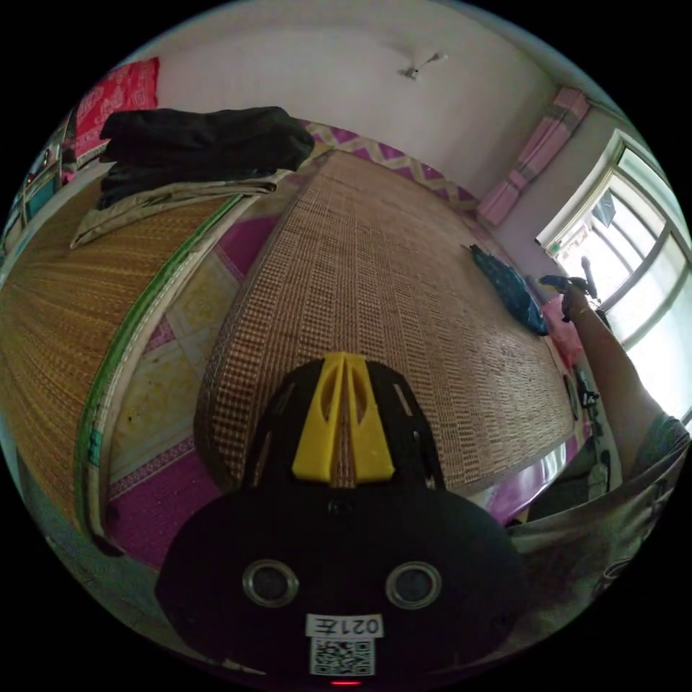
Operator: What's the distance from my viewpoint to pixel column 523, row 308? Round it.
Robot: 0.59 metres.
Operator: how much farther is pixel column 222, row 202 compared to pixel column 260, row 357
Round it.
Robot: 0.09 metres.
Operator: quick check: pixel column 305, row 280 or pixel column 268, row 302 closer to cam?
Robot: Pixel column 268, row 302.
